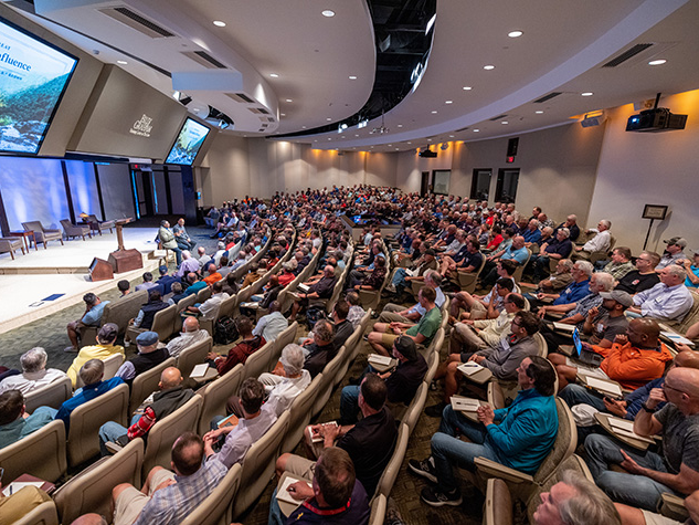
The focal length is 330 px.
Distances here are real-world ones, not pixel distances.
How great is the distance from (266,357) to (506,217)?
8057 millimetres

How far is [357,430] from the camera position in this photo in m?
2.10

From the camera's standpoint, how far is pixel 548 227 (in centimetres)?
729

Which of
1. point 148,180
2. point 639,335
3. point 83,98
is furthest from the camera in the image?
point 148,180

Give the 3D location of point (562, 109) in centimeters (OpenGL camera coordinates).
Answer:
(536, 382, -801)

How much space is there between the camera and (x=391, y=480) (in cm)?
173

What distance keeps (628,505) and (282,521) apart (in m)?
1.93

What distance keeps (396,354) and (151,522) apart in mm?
1907

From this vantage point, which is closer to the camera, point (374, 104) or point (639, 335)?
point (639, 335)

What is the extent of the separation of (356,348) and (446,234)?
572 cm

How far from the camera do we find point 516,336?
290 centimetres

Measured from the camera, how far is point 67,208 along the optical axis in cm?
1287

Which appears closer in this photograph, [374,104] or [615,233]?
[615,233]

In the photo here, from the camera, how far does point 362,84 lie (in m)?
8.15

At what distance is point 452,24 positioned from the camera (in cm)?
443

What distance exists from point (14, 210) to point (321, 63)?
11.1 meters

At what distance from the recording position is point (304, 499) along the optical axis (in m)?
1.88

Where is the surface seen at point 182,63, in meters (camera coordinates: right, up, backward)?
(-2.89, 3.46, -5.79)

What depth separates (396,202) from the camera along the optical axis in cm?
1828

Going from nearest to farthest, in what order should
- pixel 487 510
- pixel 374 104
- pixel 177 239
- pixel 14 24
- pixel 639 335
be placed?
pixel 487 510, pixel 639 335, pixel 14 24, pixel 177 239, pixel 374 104

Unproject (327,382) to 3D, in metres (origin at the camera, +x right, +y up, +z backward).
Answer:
(-0.20, -1.14, -3.11)

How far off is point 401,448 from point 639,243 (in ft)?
29.0

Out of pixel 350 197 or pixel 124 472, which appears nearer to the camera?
pixel 124 472
